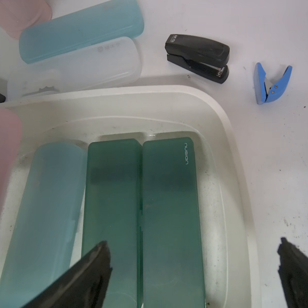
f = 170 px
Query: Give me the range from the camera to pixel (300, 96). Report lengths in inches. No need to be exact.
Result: 9 in
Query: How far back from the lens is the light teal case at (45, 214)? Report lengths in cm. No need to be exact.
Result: 27 cm
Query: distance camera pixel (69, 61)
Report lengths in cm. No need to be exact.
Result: 33 cm
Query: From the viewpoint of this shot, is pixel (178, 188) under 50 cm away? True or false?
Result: true
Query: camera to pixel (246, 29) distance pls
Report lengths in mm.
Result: 276 mm
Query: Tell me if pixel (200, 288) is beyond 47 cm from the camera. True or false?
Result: false
